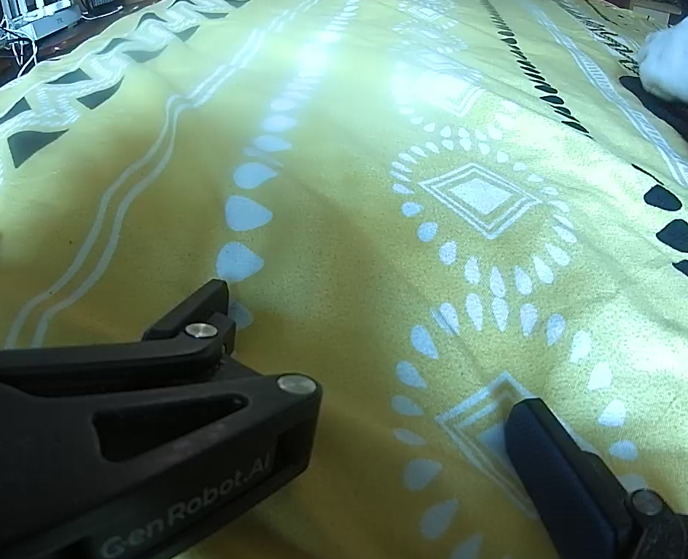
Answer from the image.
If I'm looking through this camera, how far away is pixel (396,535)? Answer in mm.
91 mm

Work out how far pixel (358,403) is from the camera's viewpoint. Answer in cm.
11.3 cm

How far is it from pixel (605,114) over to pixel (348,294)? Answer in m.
0.253 m

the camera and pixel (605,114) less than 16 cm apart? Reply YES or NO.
NO

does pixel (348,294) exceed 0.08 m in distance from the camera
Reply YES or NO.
YES

